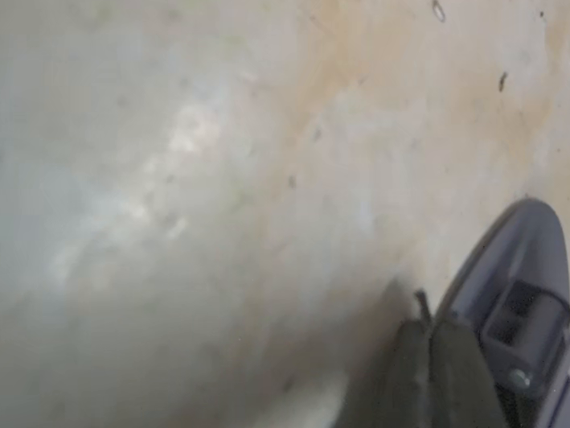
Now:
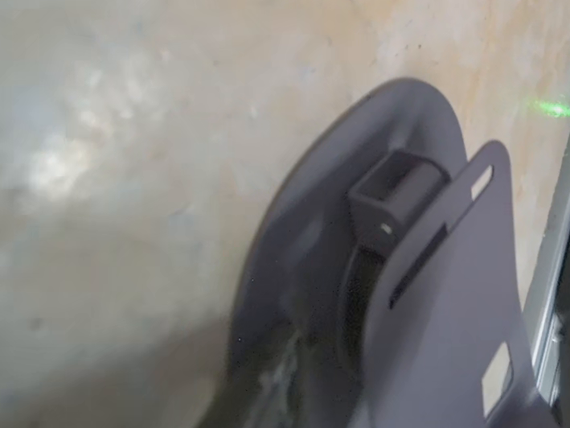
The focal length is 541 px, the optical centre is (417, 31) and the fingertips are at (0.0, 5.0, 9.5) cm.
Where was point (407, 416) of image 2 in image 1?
out of view
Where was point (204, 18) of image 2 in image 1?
[443, 136]
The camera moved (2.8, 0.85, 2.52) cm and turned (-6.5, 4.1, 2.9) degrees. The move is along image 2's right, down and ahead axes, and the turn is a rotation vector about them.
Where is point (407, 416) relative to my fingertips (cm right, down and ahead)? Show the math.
In image 1: out of view, so can't triangulate
Estimated depth ≈ 10.1 cm
Right of the camera ≈ -0.2 cm
Down from the camera ≈ 6.7 cm
Offset = (right, down, depth) − fingertips = (-0.2, 6.7, 10.1) − (0.0, 5.0, 9.5) = (-0.2, 1.7, 0.6) cm
Between the fingers? maybe
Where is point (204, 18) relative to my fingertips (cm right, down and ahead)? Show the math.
In image 1: (443, 136)
Lens distortion: small
With the camera's turn undone = (443, 136) rotated by (6.5, -4.1, -2.9) degrees = (408, 73)
Parallax in x = 408 − 204 = 204 px
Pixels from centre = 408 − 417 = -9 px
Depth = (focal length × move right − pixels from centre × move ahead) / parallax = (541 × 2.8 − (-9) × 2.52) / 204 = (1514.8 − (-22.68)) / 204 = 1537.48 / 204 = 7.5 cm
Right of the camera = (x − centre x) × depth / focal length = (204 − 417) × 7.5 / 541 = -3.0 cm
Down from the camera = (y − centre y) × depth / focal length = (18 − 31) × 7.5 / 541 = -0.2 cm
Offset = (right, down, depth) − fingertips = (-3.0, -0.2, 7.5) − (0.0, 5.0, 9.5) = (-3.0, -5.2, -2.0) cm
Between the fingers? no
